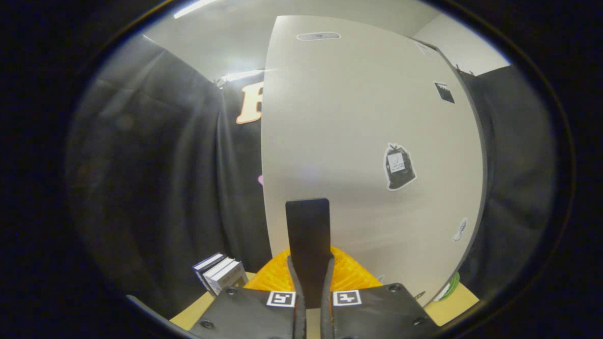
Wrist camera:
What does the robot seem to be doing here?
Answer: It seems to be working close to a large pale panel that looks like an open door, with its gripper pointed toward it.
Not the pixel distance, the real one: how far is the surface at x=449, y=235 from the surface at x=244, y=80? Report lengths in metres.
Answer: around 1.359 meters
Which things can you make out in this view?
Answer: A large pale door-like panel with stickers, dark curtains, a letter-shaped decoration, some books or boxes, something bright orange-yellow, and a black gripper with markers.
Depth estimate for the spot near x=365, y=157, please. Report lengths in metres.
Answer: around 0.177 meters
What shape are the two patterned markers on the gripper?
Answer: Roughly square
Between the surface at x=337, y=90 and the spot near x=365, y=157, what's the distance? Report lengths in metres.
Answer: around 0.105 meters
Which one is closer up, the surface at x=337, y=90 or the surface at x=244, y=80?
Answer: the surface at x=337, y=90
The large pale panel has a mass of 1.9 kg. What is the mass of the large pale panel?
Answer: 1.9 kg
